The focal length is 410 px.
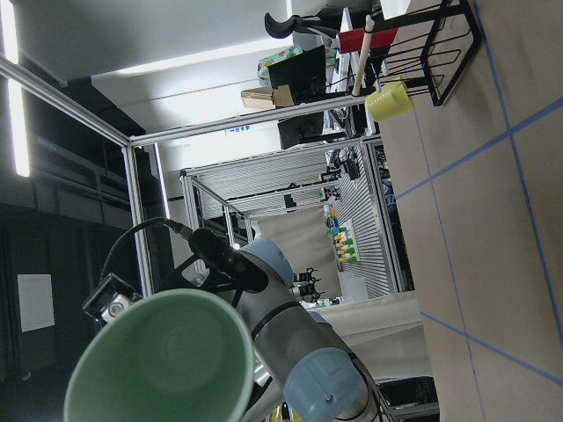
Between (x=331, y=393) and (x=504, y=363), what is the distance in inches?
24.33

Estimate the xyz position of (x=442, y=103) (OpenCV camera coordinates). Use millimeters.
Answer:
(347, -229, 873)

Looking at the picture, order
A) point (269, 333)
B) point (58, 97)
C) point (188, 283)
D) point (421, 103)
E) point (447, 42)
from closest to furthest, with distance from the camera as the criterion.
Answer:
1. point (188, 283)
2. point (269, 333)
3. point (447, 42)
4. point (421, 103)
5. point (58, 97)

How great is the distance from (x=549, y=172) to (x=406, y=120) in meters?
0.610

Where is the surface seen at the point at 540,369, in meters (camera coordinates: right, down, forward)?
(0.444, 0.275, 0.693)

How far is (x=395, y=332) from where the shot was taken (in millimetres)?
1862

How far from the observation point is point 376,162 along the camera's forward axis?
209.9 cm

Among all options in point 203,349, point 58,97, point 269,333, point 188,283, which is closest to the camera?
point 203,349

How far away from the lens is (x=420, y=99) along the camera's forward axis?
100.3cm

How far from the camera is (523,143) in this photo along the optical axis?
61.6cm

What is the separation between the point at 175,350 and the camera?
10.48 inches

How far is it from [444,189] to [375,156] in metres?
1.158

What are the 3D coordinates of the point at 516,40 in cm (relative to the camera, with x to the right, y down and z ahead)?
(33.7, -24.2, 58.0)

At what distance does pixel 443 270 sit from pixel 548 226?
51.8 centimetres

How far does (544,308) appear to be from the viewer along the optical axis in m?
0.644

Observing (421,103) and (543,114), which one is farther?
(421,103)

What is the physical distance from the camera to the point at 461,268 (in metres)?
0.961

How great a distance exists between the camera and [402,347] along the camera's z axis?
1.903m

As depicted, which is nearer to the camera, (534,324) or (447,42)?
(534,324)

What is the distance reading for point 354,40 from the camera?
4.172ft

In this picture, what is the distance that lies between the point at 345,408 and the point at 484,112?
566 mm

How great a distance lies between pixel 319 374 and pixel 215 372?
6.76 inches
